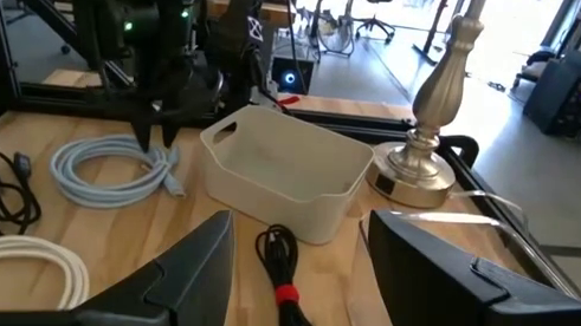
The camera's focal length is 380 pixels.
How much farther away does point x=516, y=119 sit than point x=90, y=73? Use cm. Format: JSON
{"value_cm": 264.7}
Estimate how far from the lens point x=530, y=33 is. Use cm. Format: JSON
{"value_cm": 409.2}
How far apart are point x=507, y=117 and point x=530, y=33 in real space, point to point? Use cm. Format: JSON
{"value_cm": 131.5}
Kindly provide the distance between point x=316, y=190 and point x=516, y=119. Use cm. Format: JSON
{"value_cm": 345.9}
